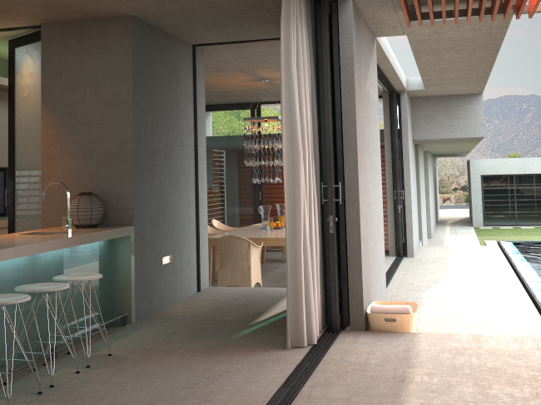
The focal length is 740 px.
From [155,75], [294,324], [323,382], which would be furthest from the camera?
[155,75]

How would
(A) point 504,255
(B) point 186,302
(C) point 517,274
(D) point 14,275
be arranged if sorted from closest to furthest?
(D) point 14,275 → (B) point 186,302 → (C) point 517,274 → (A) point 504,255

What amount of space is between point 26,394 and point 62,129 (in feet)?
10.3

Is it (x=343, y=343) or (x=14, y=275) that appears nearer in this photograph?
(x=14, y=275)

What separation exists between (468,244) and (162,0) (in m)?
18.2

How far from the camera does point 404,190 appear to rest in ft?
47.9

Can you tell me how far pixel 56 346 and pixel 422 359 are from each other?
2.74 metres

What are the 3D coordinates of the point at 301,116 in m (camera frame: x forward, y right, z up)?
(6.10, 0.26, 0.72)

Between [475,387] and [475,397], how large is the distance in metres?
0.20

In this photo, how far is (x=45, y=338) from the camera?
19.3ft

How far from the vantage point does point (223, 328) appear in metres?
6.76

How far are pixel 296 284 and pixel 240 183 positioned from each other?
1036 centimetres

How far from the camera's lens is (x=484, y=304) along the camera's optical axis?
9.42 meters

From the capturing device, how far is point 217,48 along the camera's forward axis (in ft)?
29.7

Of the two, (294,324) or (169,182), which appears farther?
(169,182)

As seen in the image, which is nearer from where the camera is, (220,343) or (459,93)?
(220,343)

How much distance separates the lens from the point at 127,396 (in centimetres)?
475

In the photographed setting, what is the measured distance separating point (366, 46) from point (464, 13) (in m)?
1.12

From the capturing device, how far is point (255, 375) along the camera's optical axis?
5175mm

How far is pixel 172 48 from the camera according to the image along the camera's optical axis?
318 inches

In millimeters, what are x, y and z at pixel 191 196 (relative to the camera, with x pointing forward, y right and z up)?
(8638, -930, 72)

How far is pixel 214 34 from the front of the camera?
813 centimetres

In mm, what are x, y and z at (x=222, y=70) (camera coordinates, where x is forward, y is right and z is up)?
(10961, -723, 1995)
